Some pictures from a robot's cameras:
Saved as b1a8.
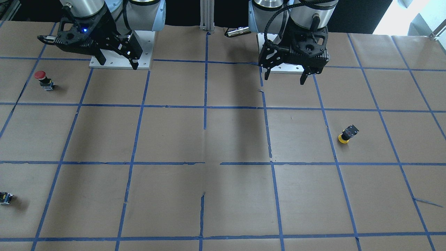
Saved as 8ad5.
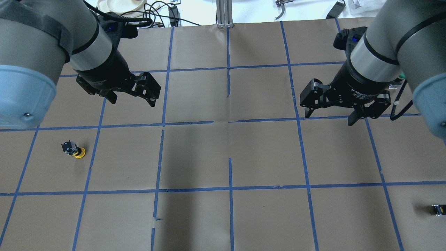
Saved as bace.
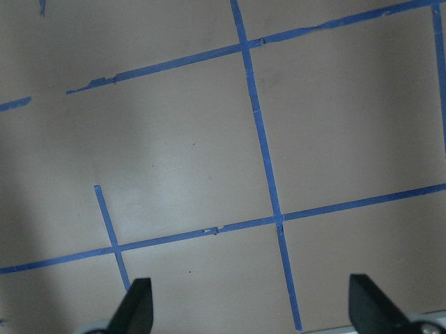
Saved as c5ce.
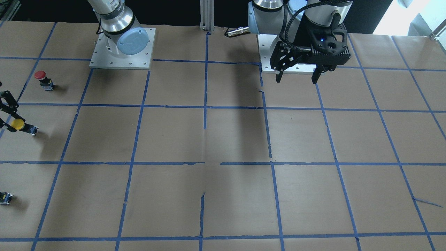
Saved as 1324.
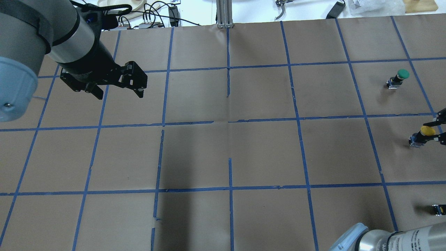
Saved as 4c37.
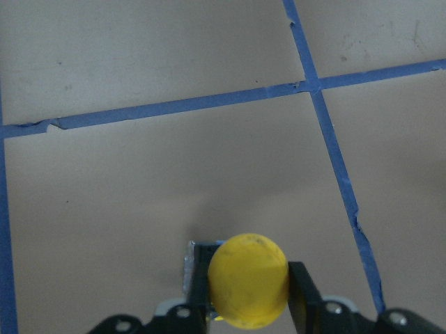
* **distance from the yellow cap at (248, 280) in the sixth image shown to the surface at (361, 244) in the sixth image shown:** 5 inches
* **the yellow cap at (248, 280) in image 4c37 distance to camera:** 6 inches
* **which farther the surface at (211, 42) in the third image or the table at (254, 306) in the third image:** the table at (254, 306) in the third image
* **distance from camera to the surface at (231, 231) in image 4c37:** 9 inches
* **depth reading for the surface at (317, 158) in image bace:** 17 inches
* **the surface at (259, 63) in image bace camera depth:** 17 inches
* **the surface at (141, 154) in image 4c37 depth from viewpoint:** 9 inches
